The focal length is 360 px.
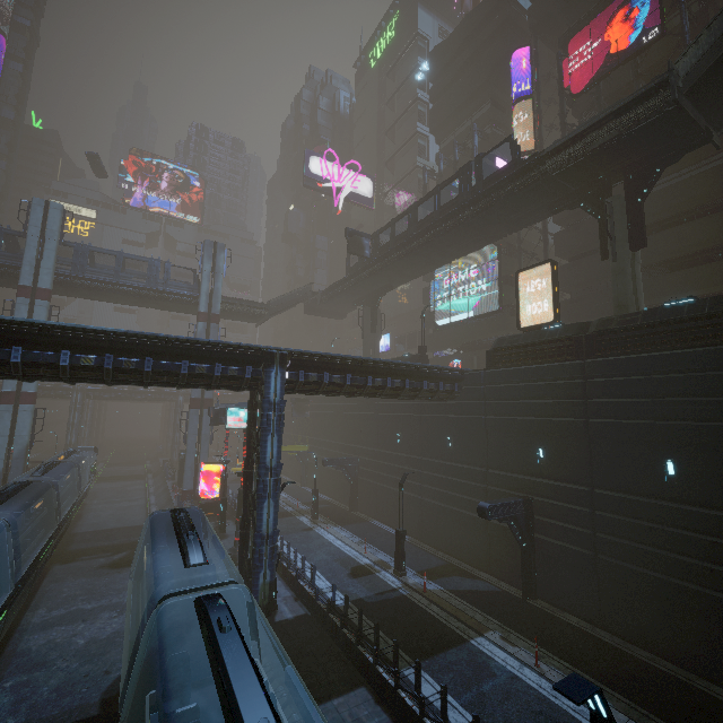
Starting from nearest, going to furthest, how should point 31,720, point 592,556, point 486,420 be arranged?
point 31,720 < point 592,556 < point 486,420

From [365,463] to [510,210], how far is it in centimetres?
2363

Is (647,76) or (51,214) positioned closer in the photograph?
(647,76)

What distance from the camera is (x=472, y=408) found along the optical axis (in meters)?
23.0

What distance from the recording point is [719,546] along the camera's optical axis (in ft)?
42.3

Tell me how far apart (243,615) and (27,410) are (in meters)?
32.5

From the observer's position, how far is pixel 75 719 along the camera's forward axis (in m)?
12.0

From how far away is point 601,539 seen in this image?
16.1 m

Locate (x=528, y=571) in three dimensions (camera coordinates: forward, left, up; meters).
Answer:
(18.48, -8.52, -10.72)

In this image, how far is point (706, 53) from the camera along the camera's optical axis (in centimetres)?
1535

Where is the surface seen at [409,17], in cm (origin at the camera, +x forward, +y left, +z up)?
(6209, -825, 5909)

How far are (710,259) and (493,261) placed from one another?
52.8 feet

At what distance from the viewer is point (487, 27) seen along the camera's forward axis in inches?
1567

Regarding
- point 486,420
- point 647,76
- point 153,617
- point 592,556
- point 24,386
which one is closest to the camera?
point 153,617

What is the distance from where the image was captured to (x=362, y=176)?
6562 cm

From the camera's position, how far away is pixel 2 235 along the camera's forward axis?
3141 centimetres

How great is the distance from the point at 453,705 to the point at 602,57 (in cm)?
4006

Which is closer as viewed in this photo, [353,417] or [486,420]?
[486,420]

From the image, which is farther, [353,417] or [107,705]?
[353,417]

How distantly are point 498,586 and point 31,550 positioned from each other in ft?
79.9

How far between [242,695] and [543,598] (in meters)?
18.5

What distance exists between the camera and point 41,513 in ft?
66.8

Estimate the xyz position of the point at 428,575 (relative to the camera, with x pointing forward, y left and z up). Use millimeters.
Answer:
(20719, -3852, -12269)
